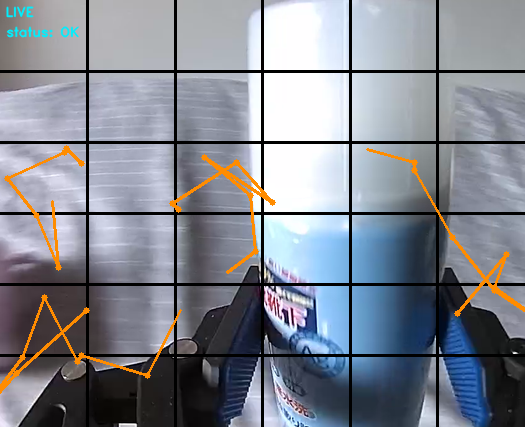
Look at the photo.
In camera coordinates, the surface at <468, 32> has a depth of 1022 millimetres.
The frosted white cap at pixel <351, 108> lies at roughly 76 millimetres from the camera.
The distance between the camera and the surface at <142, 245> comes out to 361 millimetres.
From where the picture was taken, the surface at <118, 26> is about 1000 millimetres away.
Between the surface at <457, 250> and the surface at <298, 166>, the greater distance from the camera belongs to the surface at <457, 250>.
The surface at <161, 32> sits 1024 millimetres from the camera.
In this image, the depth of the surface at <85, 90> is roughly 512 millimetres.
